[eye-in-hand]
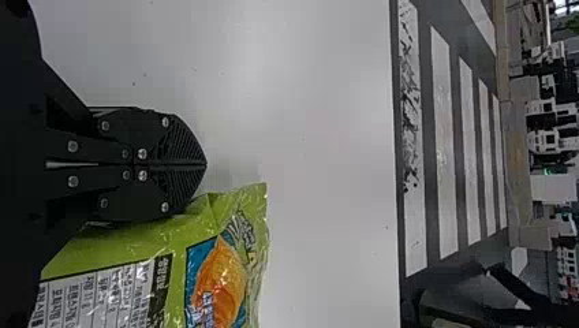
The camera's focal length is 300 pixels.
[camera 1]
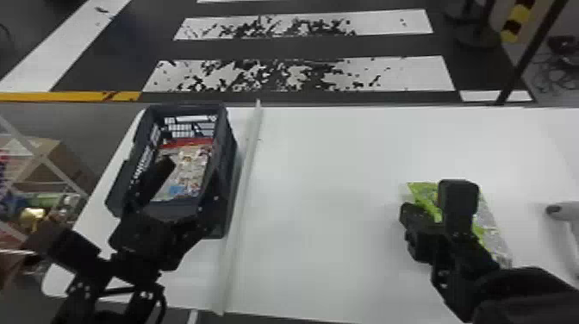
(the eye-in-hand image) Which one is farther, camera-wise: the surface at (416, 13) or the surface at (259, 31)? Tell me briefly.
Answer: The surface at (416, 13) is the farther one.
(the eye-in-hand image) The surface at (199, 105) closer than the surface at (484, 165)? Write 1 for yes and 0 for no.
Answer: 1
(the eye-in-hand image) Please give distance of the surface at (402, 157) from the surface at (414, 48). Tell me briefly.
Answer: roughly 3.4 feet
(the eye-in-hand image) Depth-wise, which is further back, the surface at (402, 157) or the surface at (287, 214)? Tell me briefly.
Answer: The surface at (402, 157) sits farther back.
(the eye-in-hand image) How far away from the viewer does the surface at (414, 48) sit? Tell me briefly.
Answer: Around 8.4 feet.
